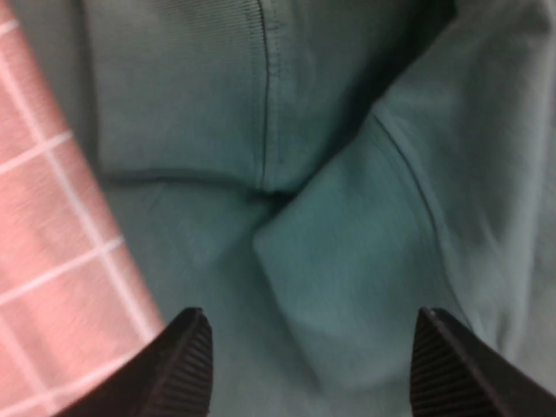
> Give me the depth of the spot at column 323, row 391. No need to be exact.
Its depth is about 19 centimetres.
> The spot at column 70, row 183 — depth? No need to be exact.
Approximately 18 centimetres.
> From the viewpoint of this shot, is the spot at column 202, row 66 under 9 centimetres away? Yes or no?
No.
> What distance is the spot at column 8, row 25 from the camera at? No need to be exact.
The spot at column 8, row 25 sits about 17 centimetres away.
